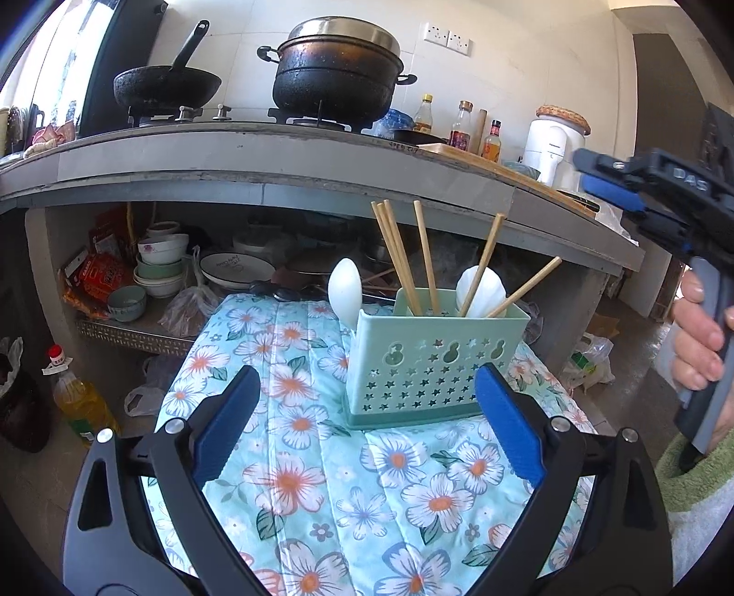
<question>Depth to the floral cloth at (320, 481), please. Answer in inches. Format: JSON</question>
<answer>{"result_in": 8.2}</answer>
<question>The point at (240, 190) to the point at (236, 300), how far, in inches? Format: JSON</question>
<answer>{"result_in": 7.4}</answer>
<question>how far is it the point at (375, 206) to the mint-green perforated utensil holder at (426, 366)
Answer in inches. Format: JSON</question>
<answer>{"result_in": 6.4}</answer>
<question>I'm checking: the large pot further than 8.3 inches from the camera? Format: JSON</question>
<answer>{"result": true}</answer>
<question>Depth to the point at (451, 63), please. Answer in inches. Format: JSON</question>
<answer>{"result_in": 28.4}</answer>
